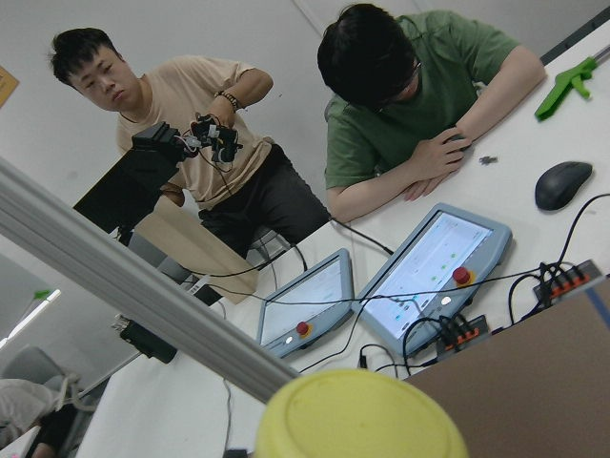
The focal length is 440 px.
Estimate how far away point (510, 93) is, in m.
1.007
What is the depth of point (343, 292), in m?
0.992
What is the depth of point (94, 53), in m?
1.357
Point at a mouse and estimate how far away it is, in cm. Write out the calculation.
Position in the image: (559, 183)
Opposite edges: (540, 208), (576, 161)
Size in pixels = sqrt((576 - 540)^2 + (208 - 161)^2) = 59 px
Actual size: about 10.1 cm
Distance from the camera = focal length * actual size / size in pixels = 440 * 10.1 / 59 = 75.3 cm
